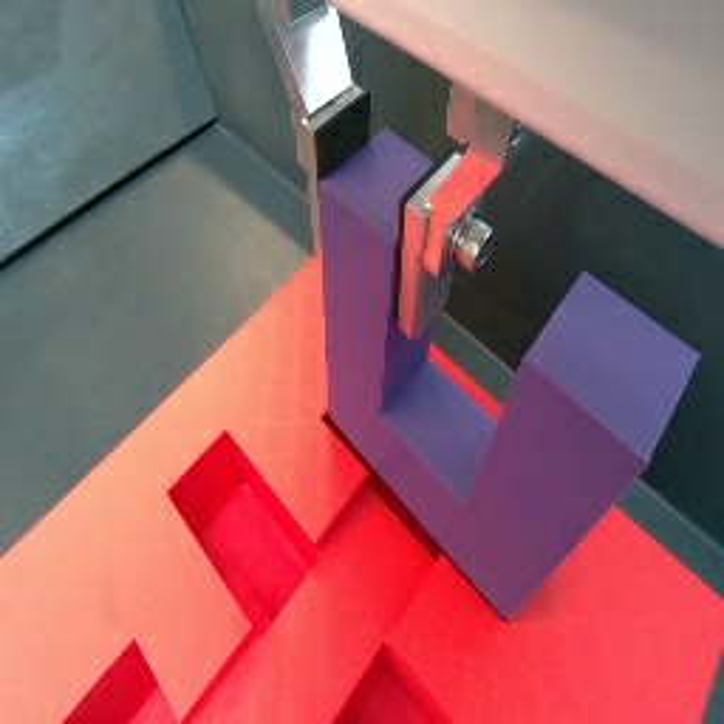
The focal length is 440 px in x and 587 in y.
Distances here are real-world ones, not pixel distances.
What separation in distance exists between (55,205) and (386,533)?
335 millimetres

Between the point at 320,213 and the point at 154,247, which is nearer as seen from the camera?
the point at 320,213

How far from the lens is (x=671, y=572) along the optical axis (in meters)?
0.177

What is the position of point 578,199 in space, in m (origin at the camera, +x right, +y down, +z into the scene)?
(0.119, -0.065, 0.233)

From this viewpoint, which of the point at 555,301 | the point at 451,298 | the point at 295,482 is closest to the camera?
the point at 295,482

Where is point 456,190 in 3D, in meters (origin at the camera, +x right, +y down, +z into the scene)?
(0.025, -0.031, 0.108)

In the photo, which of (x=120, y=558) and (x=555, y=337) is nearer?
(x=555, y=337)

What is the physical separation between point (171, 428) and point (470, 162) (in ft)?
0.551

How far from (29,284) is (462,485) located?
1.113ft

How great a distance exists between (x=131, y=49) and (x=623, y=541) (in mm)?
453

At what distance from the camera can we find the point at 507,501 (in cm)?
13.6

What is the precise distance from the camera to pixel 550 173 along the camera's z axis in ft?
0.783

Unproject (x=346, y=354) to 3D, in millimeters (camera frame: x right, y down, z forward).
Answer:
(-3, -2, 172)

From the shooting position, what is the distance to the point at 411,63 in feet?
0.870

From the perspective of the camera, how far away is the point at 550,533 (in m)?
0.128

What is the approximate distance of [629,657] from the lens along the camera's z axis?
0.538ft

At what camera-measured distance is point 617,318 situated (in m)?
0.109

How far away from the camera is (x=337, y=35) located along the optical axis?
128 mm

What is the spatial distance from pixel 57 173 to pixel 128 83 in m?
0.085

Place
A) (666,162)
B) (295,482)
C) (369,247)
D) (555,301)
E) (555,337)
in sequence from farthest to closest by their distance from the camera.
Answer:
(555,301), (295,482), (369,247), (555,337), (666,162)

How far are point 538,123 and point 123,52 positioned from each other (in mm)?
424

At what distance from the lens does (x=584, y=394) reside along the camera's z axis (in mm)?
99

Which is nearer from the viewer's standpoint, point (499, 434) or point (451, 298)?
point (499, 434)
